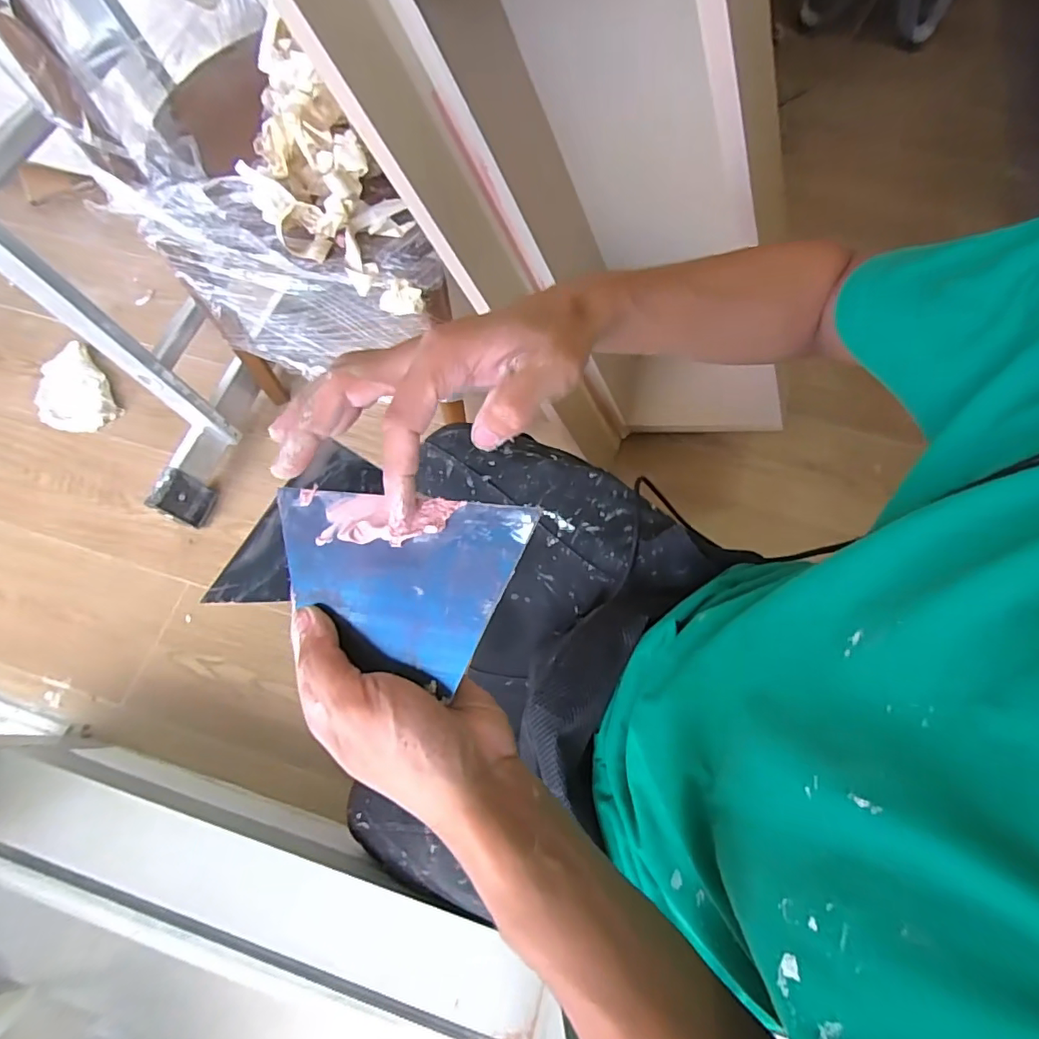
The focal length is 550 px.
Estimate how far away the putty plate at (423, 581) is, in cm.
27.7
